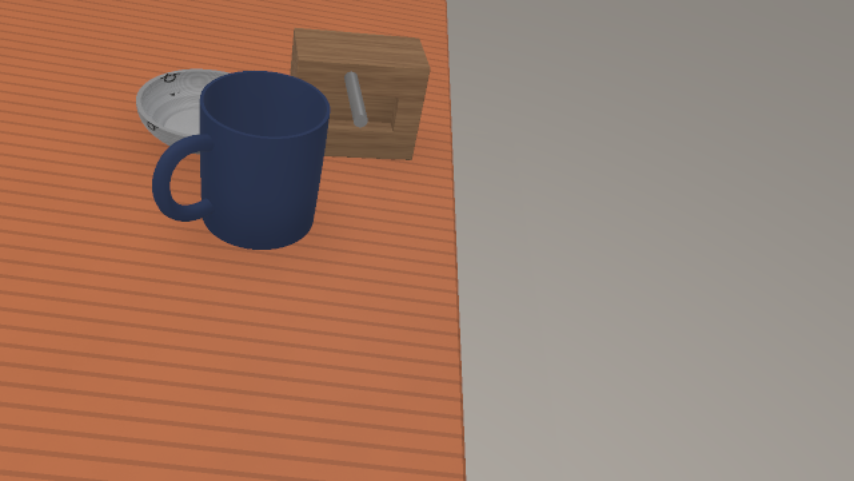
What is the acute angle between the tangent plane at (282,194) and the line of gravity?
Around 1°.
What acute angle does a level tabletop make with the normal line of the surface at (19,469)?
Around 90°.
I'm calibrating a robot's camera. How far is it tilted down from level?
Around 39°.
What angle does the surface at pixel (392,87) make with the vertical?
Around 0°.
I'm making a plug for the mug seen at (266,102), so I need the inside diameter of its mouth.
Around 72 millimeters.
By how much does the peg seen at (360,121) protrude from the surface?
Around 55 millimeters.
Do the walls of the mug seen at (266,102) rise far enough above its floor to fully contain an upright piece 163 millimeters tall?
No.
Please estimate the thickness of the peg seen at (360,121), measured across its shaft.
Around 9 millimeters.
